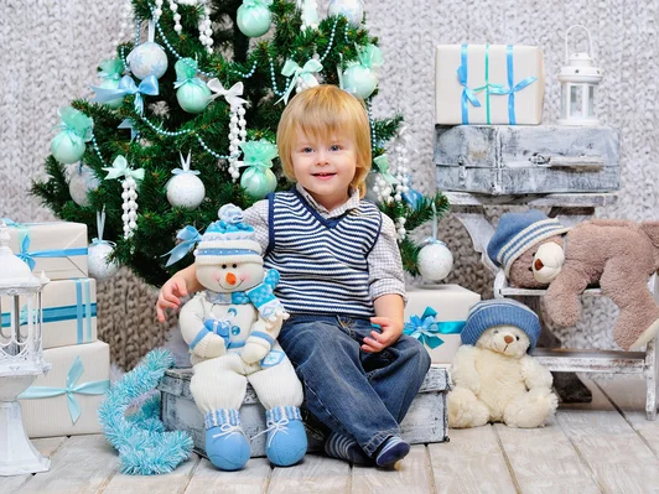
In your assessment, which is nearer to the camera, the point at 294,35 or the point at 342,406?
the point at 342,406

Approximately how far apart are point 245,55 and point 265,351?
897mm

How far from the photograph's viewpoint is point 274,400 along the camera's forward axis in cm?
215

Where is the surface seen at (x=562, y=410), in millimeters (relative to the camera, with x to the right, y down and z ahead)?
(579, 405, 2668)

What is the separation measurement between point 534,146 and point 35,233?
1.24 meters

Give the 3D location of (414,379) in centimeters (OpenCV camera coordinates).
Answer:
(18, 28, 225)

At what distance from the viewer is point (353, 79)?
2.56m

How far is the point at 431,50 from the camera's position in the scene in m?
3.09

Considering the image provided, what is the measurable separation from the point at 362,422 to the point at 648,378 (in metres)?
0.82

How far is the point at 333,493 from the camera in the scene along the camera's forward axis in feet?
6.38

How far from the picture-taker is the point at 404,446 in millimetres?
2058

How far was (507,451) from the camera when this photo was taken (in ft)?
7.38

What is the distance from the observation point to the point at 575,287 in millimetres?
2535

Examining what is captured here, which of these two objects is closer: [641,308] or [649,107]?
[641,308]

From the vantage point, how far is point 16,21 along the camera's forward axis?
302cm

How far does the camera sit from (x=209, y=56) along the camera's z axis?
255cm

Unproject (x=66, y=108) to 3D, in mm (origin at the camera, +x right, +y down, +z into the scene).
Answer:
(-643, -339, 2619)

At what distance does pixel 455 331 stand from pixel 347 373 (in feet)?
1.88

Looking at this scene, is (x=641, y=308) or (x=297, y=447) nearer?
(x=297, y=447)

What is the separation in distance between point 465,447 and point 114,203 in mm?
997

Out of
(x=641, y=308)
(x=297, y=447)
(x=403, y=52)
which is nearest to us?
(x=297, y=447)

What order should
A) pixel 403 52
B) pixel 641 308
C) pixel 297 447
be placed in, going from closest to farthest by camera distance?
1. pixel 297 447
2. pixel 641 308
3. pixel 403 52

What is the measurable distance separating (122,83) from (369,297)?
801 mm
